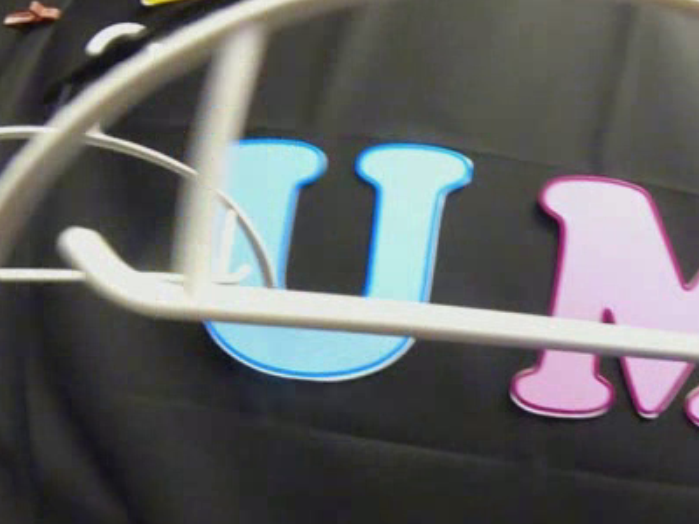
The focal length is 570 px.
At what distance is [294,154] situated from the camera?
661mm

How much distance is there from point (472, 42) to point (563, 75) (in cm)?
12.3

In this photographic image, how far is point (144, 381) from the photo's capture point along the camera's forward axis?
68.6cm

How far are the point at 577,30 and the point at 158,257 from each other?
61.2 cm

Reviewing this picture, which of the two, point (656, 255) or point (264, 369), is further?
point (264, 369)

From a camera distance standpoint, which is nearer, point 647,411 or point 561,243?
point 647,411

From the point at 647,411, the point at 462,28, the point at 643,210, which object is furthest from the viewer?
the point at 462,28

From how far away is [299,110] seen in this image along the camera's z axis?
680 mm

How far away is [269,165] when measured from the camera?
668 mm

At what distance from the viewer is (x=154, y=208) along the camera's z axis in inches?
28.84

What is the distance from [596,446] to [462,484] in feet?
0.496

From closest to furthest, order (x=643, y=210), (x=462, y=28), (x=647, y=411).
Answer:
1. (x=647, y=411)
2. (x=643, y=210)
3. (x=462, y=28)

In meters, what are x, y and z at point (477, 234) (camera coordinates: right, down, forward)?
(0.137, -0.034, 0.596)

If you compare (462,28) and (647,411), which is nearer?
(647,411)

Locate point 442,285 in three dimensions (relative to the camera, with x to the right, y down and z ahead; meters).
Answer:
(0.100, 0.029, 0.595)

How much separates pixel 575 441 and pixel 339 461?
0.854ft

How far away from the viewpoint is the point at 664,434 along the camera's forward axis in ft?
1.534

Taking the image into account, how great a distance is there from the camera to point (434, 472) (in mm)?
546

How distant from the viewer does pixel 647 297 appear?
52.3 centimetres

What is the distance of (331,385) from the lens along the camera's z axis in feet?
1.954

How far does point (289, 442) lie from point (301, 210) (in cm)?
29.5

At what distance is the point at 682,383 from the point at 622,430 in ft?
0.274

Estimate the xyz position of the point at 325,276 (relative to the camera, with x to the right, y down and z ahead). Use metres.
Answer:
(-0.027, 0.018, 0.630)
